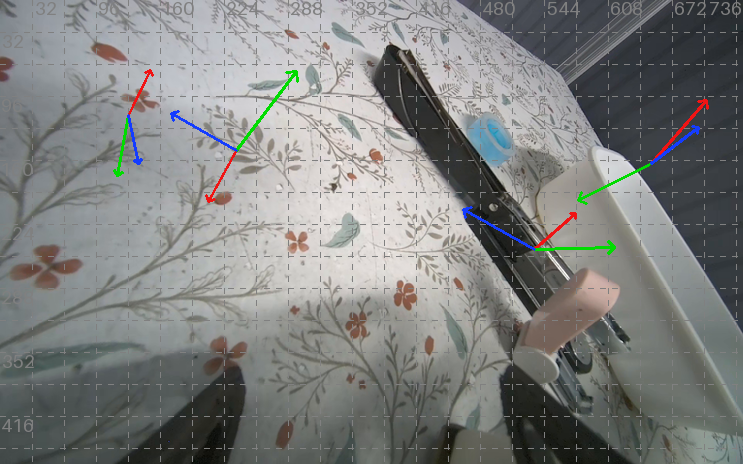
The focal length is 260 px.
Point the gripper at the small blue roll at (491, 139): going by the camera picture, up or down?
up
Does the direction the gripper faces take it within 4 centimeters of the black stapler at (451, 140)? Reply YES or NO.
NO
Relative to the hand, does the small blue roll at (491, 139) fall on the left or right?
right
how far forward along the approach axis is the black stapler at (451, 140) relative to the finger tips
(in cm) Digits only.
14.6
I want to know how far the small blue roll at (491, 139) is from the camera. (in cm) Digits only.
25.3
